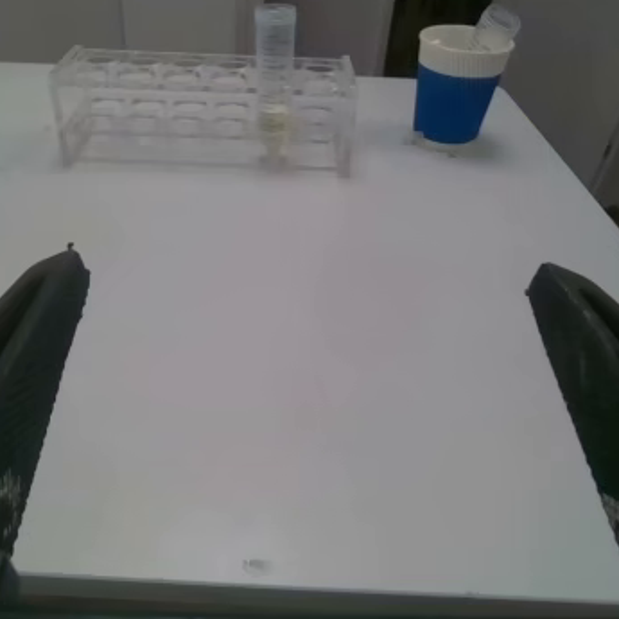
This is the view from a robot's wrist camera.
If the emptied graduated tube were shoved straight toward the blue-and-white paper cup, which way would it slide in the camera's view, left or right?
Right

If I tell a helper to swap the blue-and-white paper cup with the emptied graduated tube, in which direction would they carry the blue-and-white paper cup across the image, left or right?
Left

